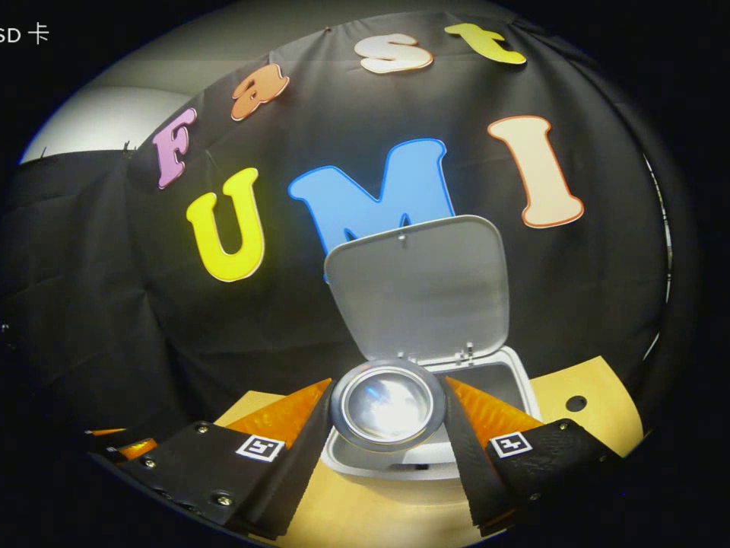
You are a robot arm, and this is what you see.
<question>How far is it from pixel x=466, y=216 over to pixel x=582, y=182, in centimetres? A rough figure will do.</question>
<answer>Somewhere around 46 cm.</answer>
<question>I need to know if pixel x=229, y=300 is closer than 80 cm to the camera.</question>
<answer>yes</answer>
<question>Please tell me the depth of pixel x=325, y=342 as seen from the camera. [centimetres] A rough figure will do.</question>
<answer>60 cm, roughly.</answer>
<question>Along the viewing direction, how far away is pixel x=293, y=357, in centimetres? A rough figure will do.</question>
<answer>63 cm, roughly.</answer>
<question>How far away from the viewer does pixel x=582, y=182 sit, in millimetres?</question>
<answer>The depth is 356 mm.</answer>
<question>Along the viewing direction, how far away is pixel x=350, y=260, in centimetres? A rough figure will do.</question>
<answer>Estimated at 26 cm.</answer>
